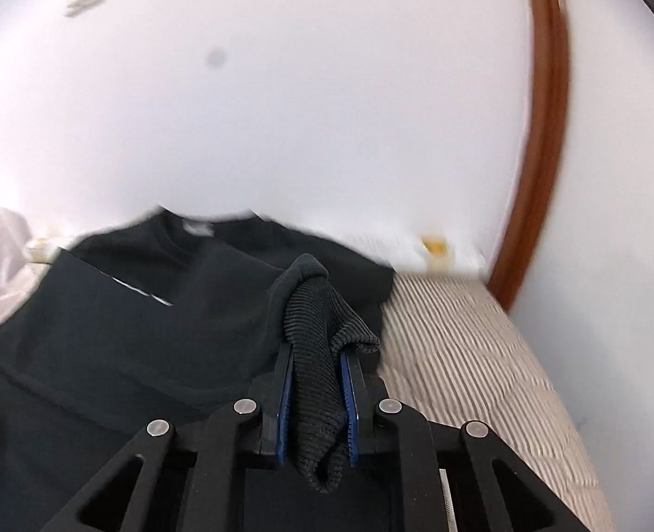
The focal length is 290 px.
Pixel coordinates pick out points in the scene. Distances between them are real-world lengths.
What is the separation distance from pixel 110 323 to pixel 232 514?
0.274 metres

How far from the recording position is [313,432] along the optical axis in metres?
0.080

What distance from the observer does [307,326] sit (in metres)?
0.113

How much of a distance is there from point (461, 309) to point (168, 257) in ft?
1.310

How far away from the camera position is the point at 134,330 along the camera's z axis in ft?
0.739

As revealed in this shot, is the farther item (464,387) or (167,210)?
(167,210)

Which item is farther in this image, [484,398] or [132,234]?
[132,234]

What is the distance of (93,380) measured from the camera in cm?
17.2

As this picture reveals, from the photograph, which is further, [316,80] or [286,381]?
[316,80]

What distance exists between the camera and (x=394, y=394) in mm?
232

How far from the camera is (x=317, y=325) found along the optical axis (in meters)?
0.114

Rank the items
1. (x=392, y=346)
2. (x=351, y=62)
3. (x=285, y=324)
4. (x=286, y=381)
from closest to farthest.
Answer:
(x=286, y=381)
(x=285, y=324)
(x=392, y=346)
(x=351, y=62)

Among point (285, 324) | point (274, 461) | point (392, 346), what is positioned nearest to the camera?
point (274, 461)

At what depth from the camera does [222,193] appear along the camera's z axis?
40.8 centimetres

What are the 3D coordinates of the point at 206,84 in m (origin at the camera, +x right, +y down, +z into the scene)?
(-0.170, -0.266, 0.330)

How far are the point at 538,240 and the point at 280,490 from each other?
0.556 meters

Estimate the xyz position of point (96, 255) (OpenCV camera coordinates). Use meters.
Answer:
(-0.346, -0.020, 0.331)

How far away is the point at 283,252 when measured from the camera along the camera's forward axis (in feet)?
1.205

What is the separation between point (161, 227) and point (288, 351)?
35.6 cm

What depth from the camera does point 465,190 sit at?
1.456 feet

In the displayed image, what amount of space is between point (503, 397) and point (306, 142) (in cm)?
40.4

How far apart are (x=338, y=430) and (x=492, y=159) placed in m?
0.505

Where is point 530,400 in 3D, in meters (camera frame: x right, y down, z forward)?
(0.216, 0.136, 0.220)
